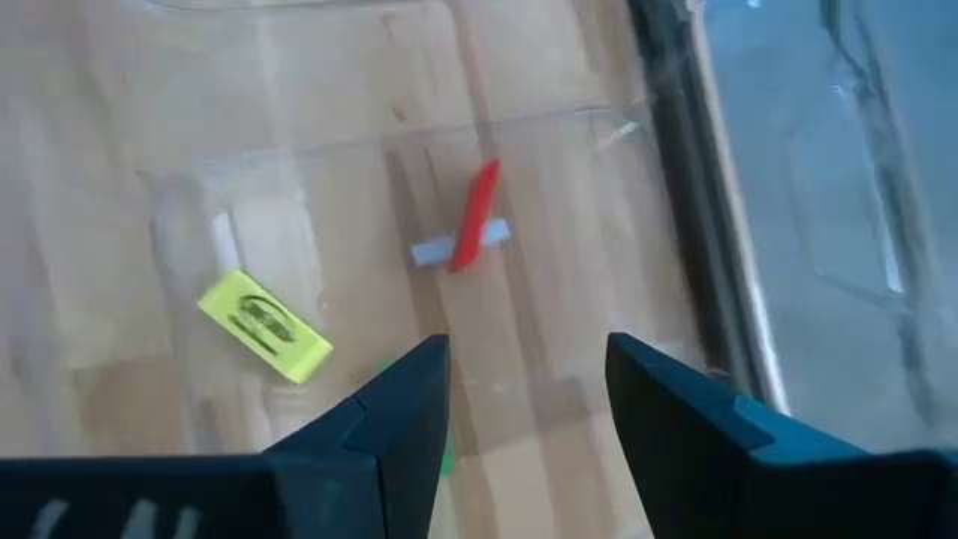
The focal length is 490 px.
Question: If the red eraser at (478,217) should be pushed toward the yellow eraser at (265,325), do the fingers go on its right or left side in the camera image?
Answer: right

Question: Turn the picture a quarter turn clockwise: would the red eraser at (478,217) be above or below the yellow eraser at (265,325)?
Answer: below

